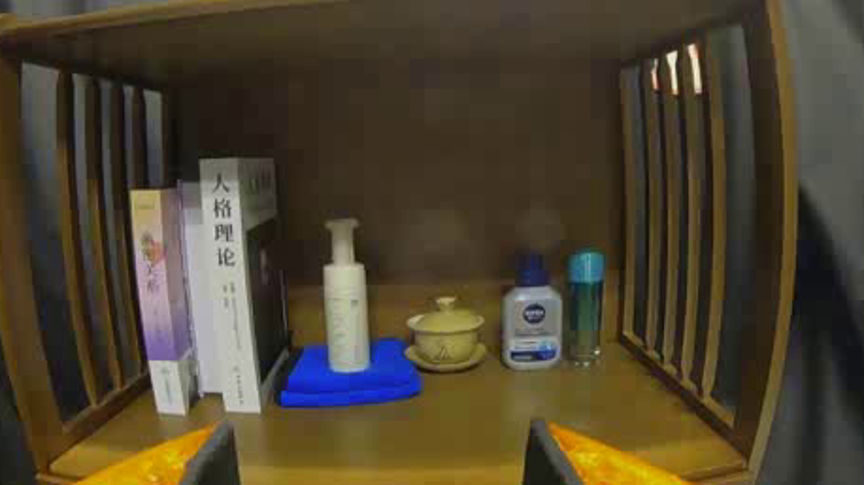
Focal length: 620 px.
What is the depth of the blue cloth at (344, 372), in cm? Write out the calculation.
Physical size ~ 12.5 cm
Opposite edges: (287, 378), (413, 367)
Size in the image = sqrt((413 - 287)**2 + (378 - 367)**2) = 126 px
Distance = focal length * physical size / size in the image = 620 * 12.5 / 126 = 61.5 cm
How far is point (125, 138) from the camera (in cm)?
61.1
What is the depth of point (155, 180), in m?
0.70
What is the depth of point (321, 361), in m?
0.63
